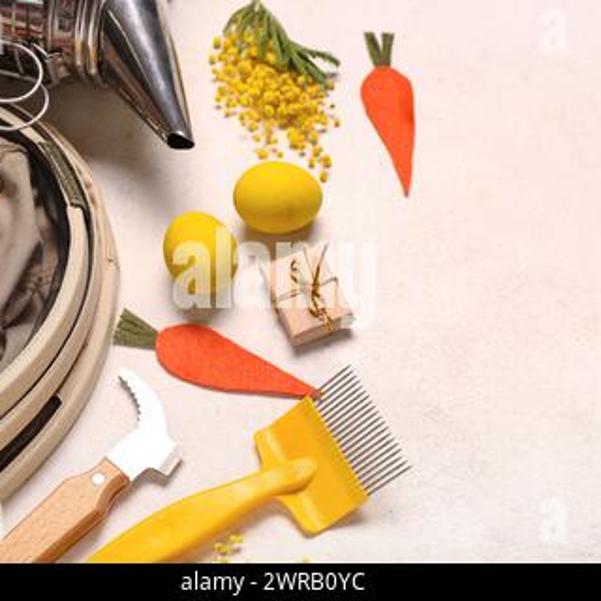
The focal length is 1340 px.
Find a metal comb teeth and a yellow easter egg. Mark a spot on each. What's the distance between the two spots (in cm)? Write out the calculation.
Metal comb teeth: pixel (361, 432), depth ≈ 83.0 cm
Yellow easter egg: pixel (277, 198), depth ≈ 86.3 cm
Offset across the image ≈ 15.7 cm
Depth offset = 86.3 - 83.0 = 3.3 cm
Distance = √(offset across the image² + depth offset²) = √(15.7² + 3.3²) = 16.0 cm
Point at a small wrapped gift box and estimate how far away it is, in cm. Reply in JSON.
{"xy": [308, 295], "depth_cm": 86.8}
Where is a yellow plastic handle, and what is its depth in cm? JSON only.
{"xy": [203, 517], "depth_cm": 79.3}
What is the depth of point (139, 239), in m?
0.912
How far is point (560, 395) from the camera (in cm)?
86.0
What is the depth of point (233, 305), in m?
0.889
